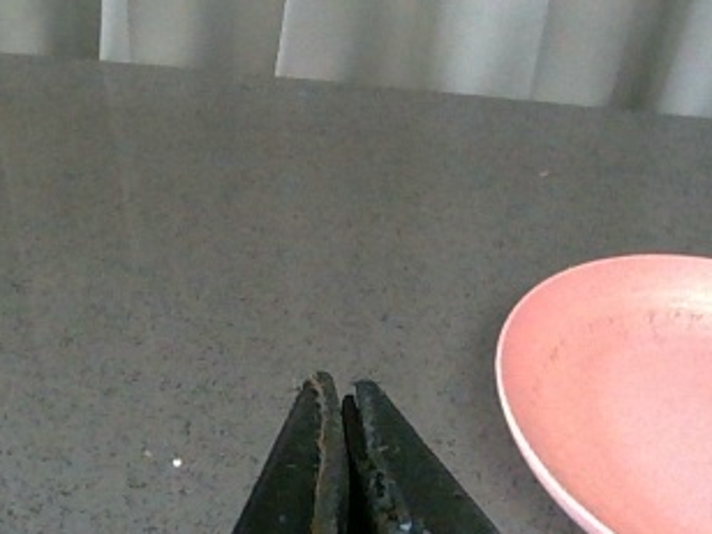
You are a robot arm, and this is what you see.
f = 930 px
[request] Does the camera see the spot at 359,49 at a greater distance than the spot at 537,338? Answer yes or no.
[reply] Yes.
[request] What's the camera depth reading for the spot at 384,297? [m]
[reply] 0.524 meters.
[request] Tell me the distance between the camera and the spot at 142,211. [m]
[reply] 0.582 meters.
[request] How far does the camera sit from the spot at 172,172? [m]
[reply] 0.625 meters.
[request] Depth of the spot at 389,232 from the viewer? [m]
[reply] 0.580 meters.
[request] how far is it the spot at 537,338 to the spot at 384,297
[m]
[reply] 0.089 meters.
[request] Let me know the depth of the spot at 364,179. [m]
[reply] 0.635 meters.
